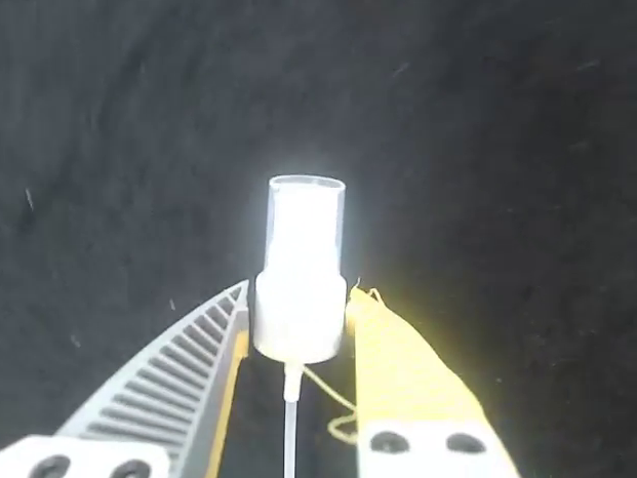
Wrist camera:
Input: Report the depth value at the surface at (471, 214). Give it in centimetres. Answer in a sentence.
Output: The estimated depth of the surface at (471, 214) from the camera is 12.9 cm.
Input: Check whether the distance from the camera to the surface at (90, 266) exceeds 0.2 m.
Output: no
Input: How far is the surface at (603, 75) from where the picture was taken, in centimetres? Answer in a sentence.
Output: The distance between the lens and the surface at (603, 75) is 11.8 cm.
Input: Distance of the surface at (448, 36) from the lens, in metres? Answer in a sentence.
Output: From the viewpoint of this photo, the surface at (448, 36) is 0.113 m away.
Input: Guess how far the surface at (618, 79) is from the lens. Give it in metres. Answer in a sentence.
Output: The surface at (618, 79) lies at roughly 0.118 m from the camera.
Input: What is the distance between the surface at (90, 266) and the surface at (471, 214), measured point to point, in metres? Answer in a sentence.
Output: In the real scene, the surface at (90, 266) and the surface at (471, 214) are separated by 0.107 m, point to point.
